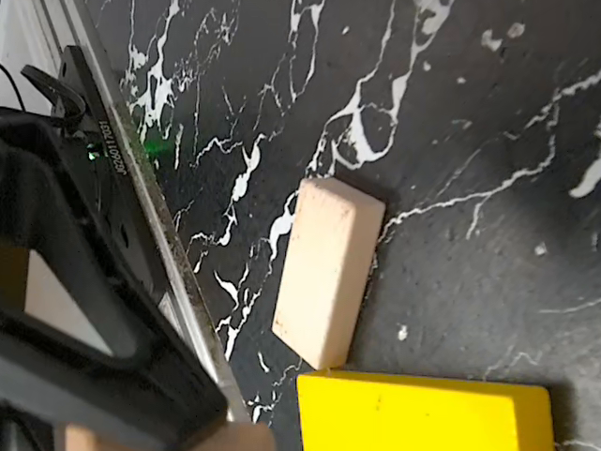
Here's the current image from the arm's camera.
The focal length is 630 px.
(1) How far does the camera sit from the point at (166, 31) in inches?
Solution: 13.3 in
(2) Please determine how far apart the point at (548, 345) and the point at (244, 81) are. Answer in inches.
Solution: 6.5 in
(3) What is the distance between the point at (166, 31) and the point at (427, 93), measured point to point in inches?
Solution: 7.1 in
